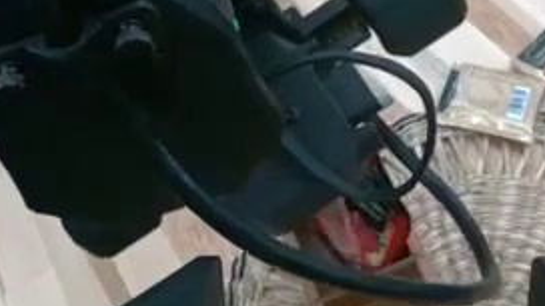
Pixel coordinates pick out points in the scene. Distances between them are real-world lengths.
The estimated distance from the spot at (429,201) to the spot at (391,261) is 0.08 m.
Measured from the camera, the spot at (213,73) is 0.14 m away.
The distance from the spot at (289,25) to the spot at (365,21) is 0.03 m.
